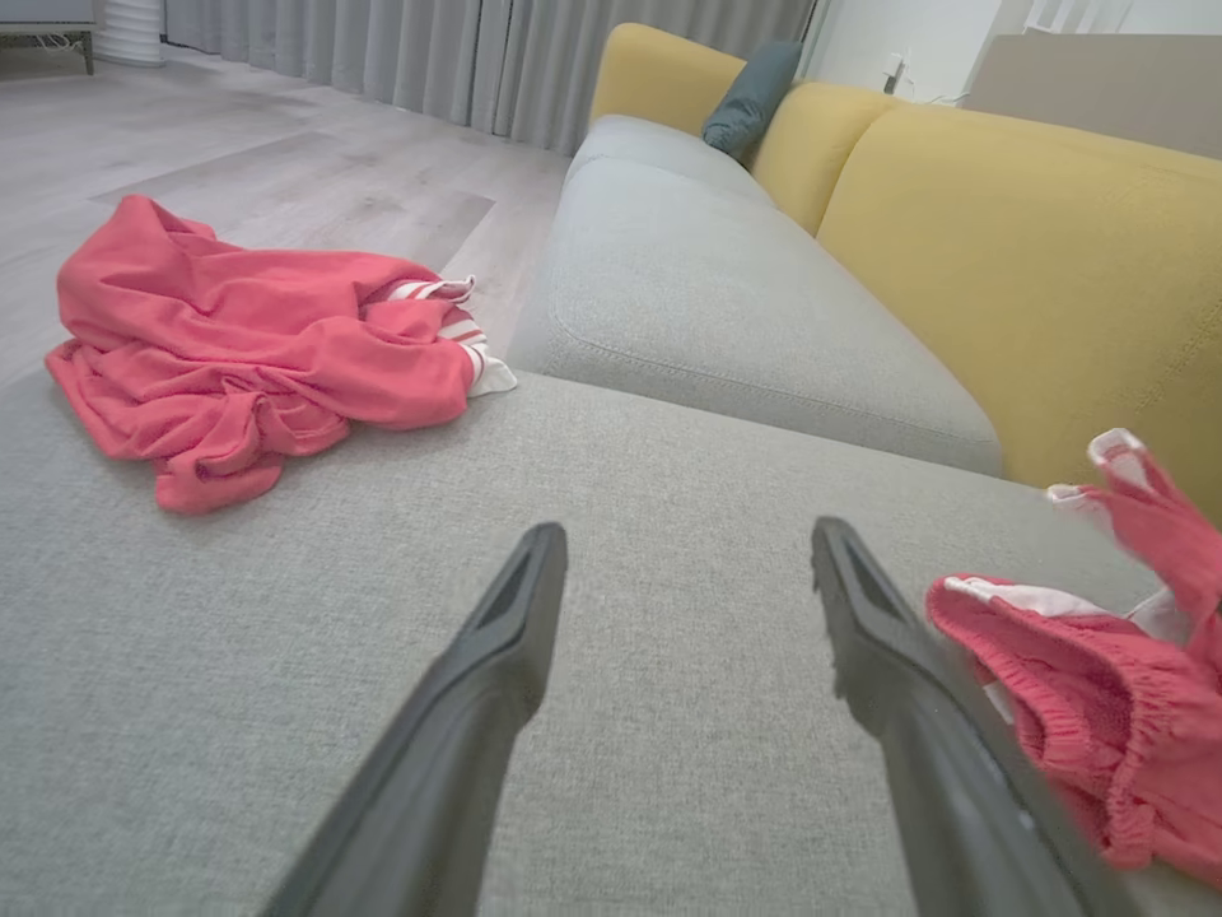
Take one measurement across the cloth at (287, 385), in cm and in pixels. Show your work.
True size ≈ 18.0 cm
Endpoints: (72, 333), (440, 422)
Size in pixels = √((440 − 72)² + (422 − 333)²) = 379 px
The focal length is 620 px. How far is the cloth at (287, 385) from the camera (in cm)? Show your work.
Depth = focal length × true size ÷ size in pixels = 620 × 18.0 ÷ 379 = 29.4 cm
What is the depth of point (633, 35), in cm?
244.8
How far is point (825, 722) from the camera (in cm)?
23.8
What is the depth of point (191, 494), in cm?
22.8
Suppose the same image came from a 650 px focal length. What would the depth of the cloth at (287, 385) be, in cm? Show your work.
Depth = focal length × true size ÷ size in pixels = 650 × 18.0 ÷ 379 = 30.9 cm
